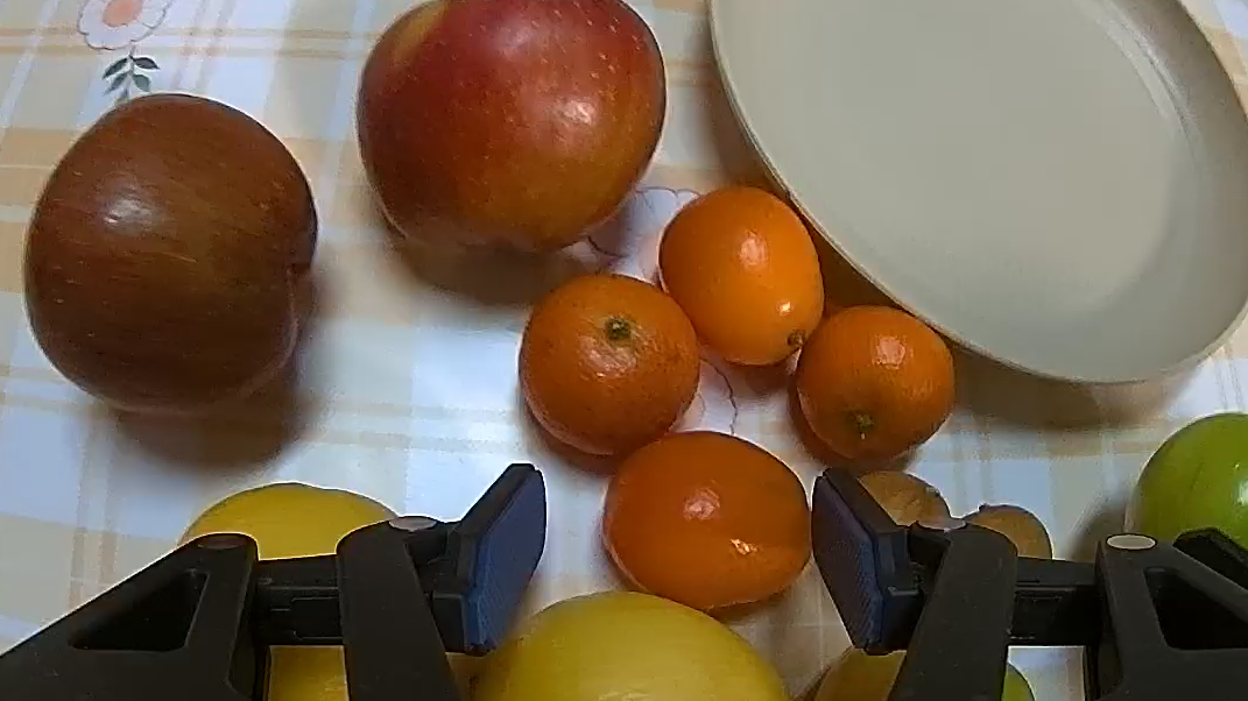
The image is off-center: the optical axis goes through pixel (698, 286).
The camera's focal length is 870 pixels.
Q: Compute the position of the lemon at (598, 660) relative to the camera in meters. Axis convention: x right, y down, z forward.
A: (-0.011, 0.057, 0.120)
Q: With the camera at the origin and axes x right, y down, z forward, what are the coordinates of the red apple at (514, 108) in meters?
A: (-0.030, -0.032, 0.163)
